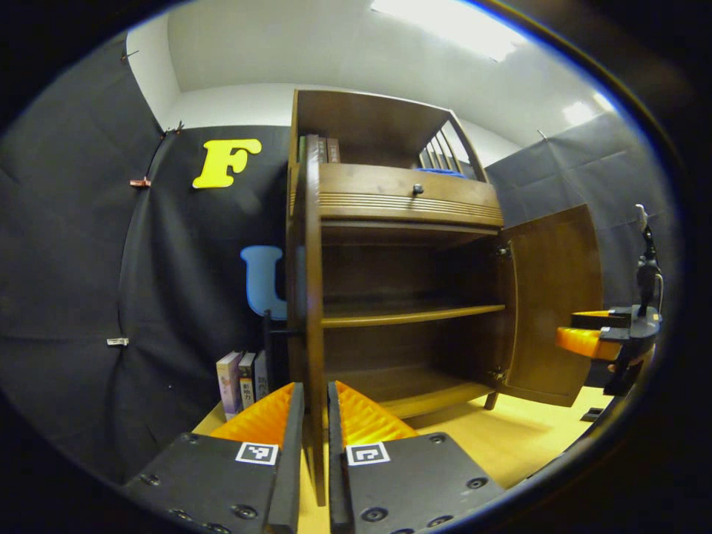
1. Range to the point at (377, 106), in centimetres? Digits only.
67.2
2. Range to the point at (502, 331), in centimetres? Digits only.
54.2
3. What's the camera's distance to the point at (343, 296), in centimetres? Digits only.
77.6
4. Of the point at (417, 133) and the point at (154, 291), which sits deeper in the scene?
point at (417, 133)
